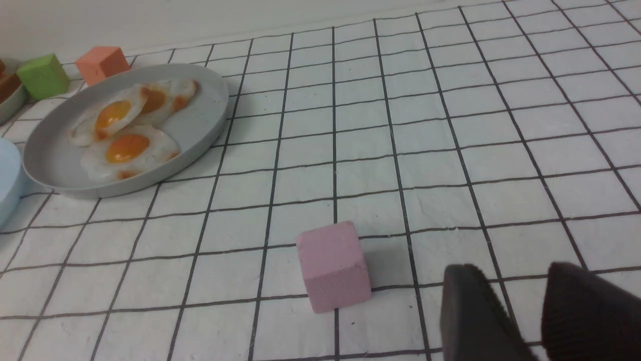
The grey plate at x=211, y=131 has a depth from the camera of 379 millimeters.
The distance from the camera to the fried eggs at x=125, y=147 comes out to 400 millimeters.
The pink cube at x=334, y=265 appears at a camera distance of 244 millimeters.
The true width of the pink cube at x=334, y=265 is 35 millimeters.
